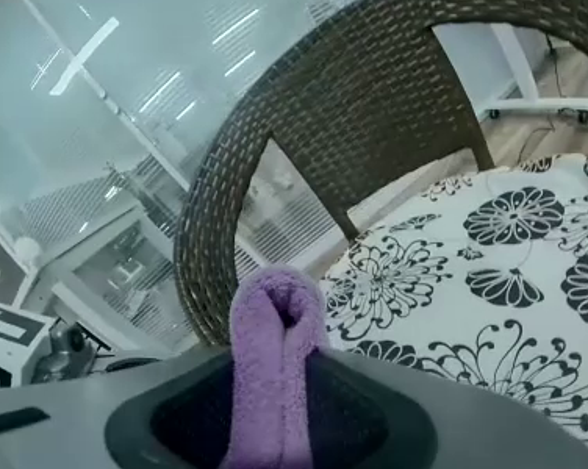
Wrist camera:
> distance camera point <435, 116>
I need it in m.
about 0.281 m
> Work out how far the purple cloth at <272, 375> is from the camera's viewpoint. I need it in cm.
about 8.7 cm
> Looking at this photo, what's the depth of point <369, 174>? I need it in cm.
about 35.0 cm
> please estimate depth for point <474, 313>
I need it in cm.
about 17.0 cm
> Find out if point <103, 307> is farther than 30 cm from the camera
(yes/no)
yes
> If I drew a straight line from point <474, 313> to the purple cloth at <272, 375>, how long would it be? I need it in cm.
about 18.0 cm
